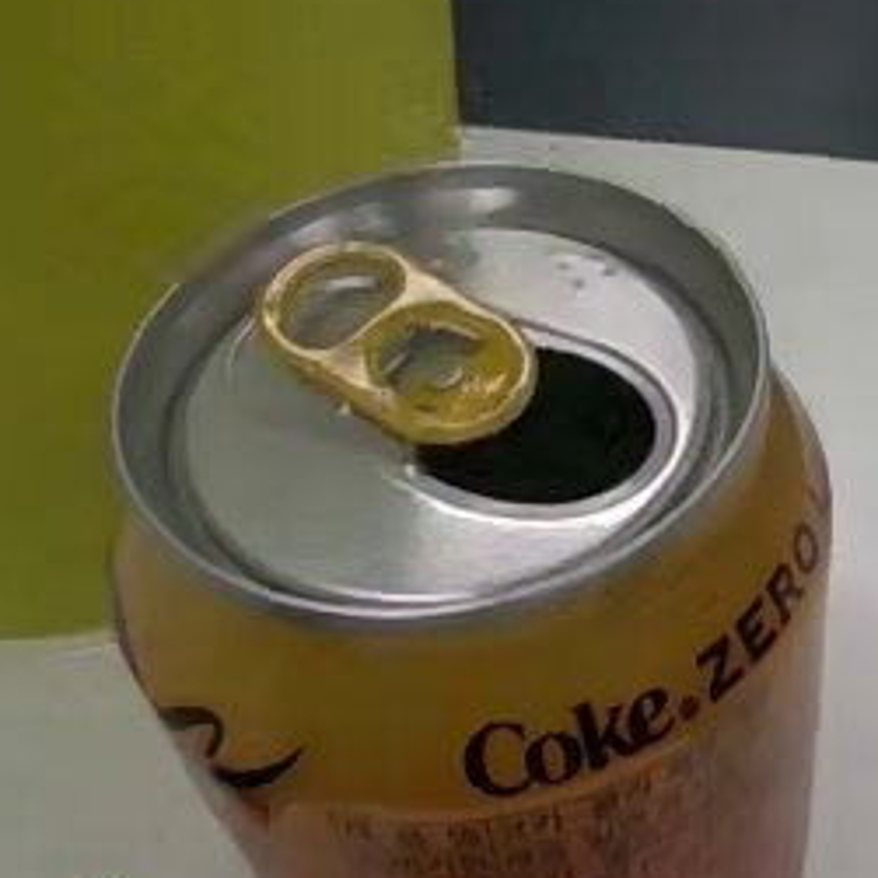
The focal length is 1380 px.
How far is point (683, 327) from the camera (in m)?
0.118
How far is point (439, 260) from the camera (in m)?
0.126
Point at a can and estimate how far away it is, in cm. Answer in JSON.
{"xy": [487, 680], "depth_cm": 10.2}
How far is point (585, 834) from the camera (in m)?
0.113
